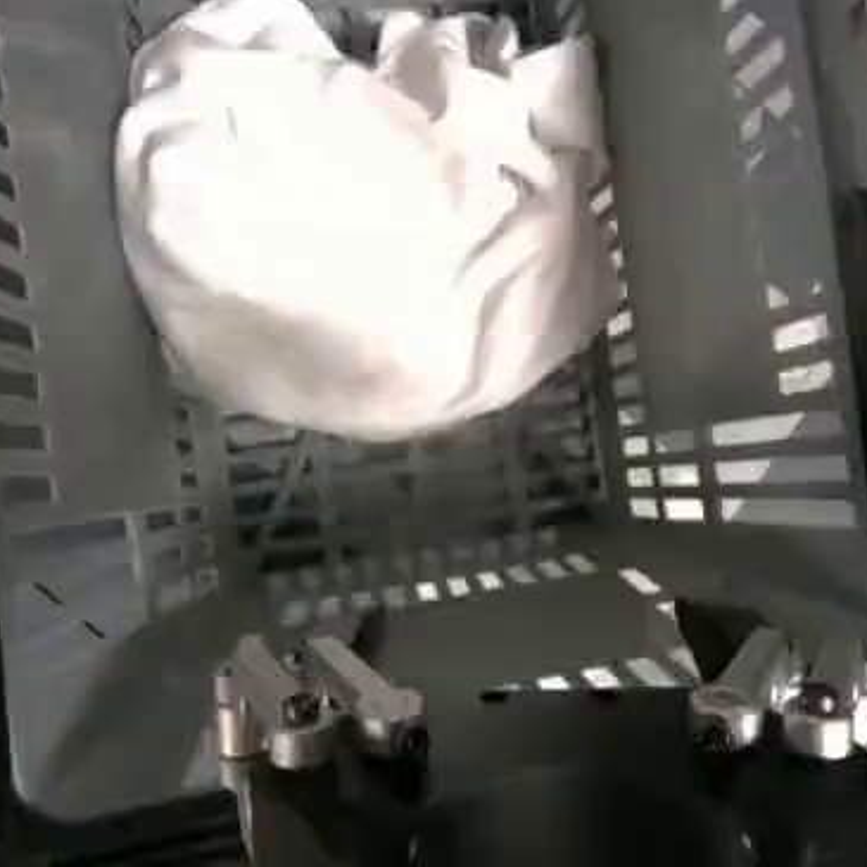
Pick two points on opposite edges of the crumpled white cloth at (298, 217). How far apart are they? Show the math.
Real size ≈ 22.4 cm
Edges: (117, 217), (595, 217)
Apparent size = 595 - 117 = 478 px
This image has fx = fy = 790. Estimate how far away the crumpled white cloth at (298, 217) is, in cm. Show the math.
Depth = focal length · real size / apparent size = 790 · 22.4 / 478 = 37.0 cm
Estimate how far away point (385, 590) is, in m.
0.386
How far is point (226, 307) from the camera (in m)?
0.348
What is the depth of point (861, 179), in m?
0.243
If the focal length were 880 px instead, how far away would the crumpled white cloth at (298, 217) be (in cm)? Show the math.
Depth = focal length · real size / apparent size = 880 · 22.4 / 478 = 41.2 cm
